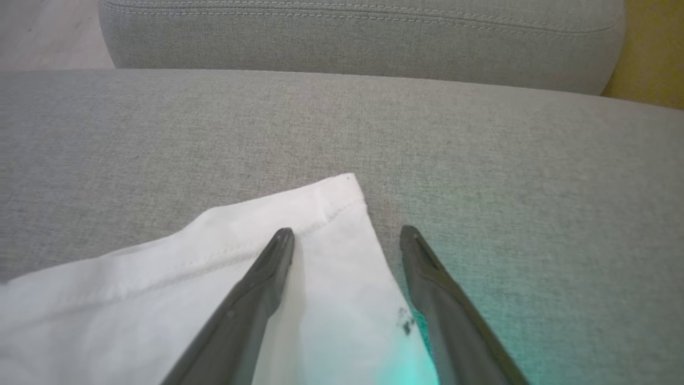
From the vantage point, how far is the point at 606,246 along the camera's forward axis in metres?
0.099

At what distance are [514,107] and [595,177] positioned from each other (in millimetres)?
50

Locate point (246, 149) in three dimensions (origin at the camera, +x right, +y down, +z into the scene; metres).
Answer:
(-0.045, -0.030, 0.122)

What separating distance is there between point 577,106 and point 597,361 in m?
0.127

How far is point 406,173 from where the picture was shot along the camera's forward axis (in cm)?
11.3

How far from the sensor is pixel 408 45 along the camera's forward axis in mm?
228

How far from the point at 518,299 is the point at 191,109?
0.564ft

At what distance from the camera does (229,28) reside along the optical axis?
235 mm

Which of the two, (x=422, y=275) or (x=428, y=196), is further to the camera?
(x=428, y=196)

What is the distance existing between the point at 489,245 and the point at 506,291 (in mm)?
17

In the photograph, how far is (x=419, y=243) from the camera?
0.091 m

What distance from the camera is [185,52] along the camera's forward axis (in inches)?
9.78

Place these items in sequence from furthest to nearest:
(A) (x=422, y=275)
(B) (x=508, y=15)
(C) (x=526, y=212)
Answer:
(B) (x=508, y=15)
(C) (x=526, y=212)
(A) (x=422, y=275)

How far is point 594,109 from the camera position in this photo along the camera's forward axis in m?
0.135

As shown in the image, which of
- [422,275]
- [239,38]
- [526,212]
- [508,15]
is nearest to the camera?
[422,275]

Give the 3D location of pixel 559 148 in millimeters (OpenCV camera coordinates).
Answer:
(101, -30, 120)

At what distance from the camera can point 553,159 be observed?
116mm

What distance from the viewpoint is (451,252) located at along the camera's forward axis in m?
0.097

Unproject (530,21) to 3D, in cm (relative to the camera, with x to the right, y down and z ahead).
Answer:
(15.5, -15.9, 20.9)

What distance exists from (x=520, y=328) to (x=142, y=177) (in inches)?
6.30

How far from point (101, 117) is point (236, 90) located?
0.072 metres

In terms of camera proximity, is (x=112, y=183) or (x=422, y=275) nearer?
(x=422, y=275)

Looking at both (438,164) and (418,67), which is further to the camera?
(418,67)
